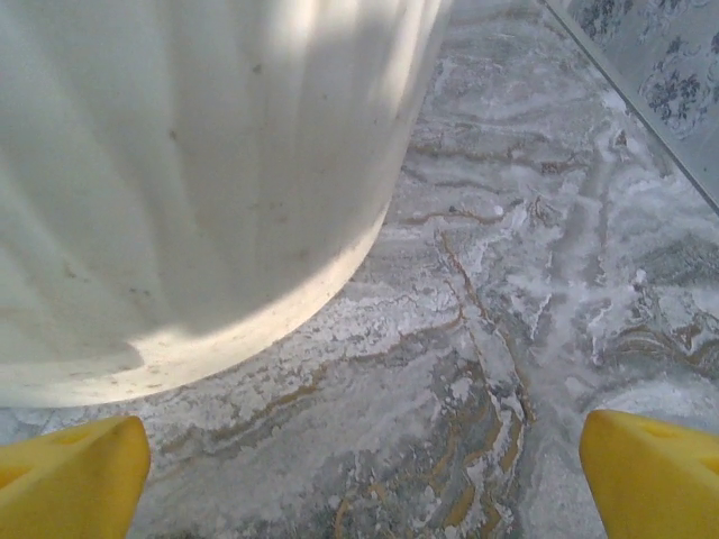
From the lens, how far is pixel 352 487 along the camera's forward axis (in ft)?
0.411

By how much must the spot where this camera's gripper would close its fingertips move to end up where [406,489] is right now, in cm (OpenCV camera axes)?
(1.2, 2.8, 3.3)

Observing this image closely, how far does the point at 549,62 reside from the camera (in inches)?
10.65

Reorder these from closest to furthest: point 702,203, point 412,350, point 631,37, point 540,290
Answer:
point 412,350 < point 540,290 < point 702,203 < point 631,37

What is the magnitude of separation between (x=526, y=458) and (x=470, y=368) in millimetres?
32

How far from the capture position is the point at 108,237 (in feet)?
0.232

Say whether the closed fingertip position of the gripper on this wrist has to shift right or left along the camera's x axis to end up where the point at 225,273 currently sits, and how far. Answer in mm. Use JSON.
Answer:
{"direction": "left", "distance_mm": 31}

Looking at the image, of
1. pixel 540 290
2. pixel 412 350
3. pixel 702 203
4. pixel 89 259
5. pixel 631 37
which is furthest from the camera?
pixel 631 37

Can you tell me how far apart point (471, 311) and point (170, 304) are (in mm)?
107

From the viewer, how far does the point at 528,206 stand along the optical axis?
0.646 feet

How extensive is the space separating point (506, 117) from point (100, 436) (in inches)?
8.94

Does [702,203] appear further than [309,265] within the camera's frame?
Yes

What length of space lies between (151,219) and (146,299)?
0.023 metres

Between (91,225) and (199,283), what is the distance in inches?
1.16

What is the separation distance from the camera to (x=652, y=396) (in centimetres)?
15.1

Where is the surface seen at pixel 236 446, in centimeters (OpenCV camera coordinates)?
(-3.7, 5.2, 12.8)

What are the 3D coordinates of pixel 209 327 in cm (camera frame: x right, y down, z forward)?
(-3.9, 1.5, 11.1)

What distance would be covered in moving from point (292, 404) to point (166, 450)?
38mm

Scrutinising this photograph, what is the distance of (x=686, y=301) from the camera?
0.577ft

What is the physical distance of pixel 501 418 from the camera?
0.463 ft

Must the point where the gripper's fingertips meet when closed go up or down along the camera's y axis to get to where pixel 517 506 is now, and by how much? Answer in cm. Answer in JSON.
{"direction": "down", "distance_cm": 3.4}

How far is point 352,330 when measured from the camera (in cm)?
15.3

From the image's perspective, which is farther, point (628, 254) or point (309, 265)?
point (628, 254)

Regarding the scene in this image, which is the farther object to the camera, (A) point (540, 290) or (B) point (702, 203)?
(B) point (702, 203)

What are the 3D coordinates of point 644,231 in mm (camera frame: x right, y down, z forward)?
(127, -17, 196)

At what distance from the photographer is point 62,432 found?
8.2cm

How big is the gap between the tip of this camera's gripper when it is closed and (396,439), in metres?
0.045
